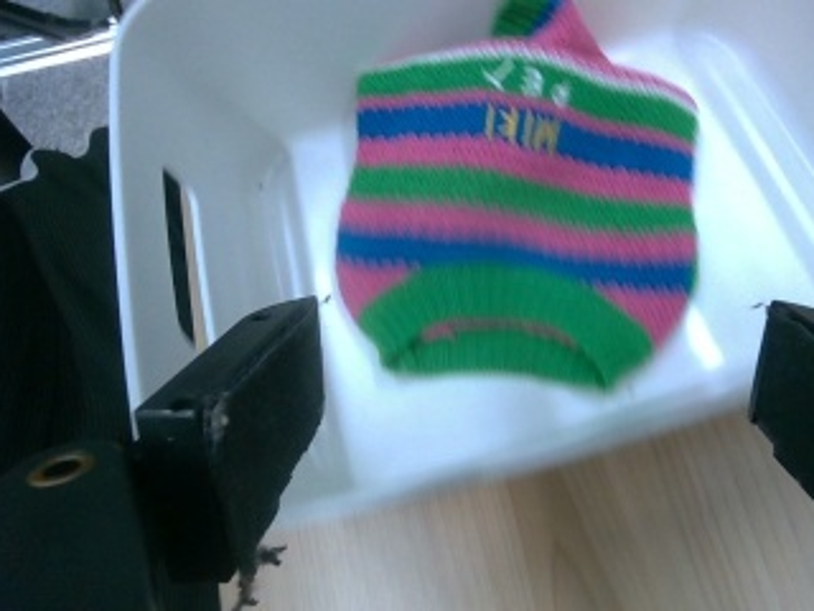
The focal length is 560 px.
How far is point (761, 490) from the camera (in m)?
0.210
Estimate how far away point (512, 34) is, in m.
0.259
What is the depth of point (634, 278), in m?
0.239
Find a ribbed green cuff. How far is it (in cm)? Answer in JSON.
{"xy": [525, 299], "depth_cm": 23.6}
